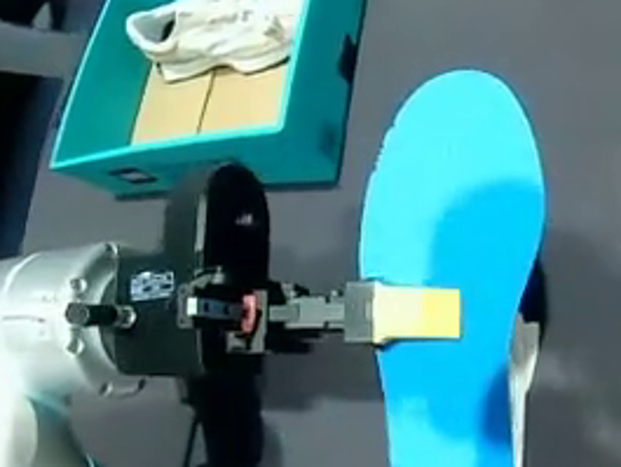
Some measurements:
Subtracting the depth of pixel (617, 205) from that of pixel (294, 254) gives 5.6 inches.
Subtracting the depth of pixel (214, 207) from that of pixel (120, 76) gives 18.7 inches.
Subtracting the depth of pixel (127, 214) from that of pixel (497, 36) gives -7.2 inches.
